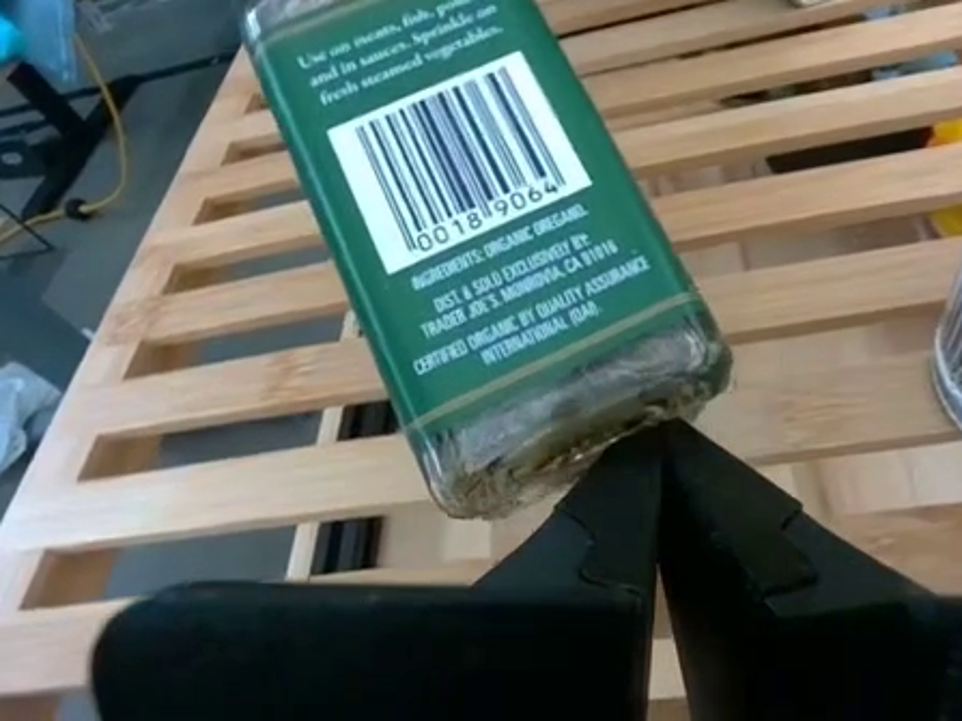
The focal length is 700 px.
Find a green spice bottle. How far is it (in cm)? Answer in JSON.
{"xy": [463, 227], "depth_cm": 10.2}
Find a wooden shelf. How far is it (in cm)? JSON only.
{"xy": [201, 377], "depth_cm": 15.5}
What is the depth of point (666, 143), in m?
0.175
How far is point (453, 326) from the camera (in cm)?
9.8
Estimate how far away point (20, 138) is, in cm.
228.2
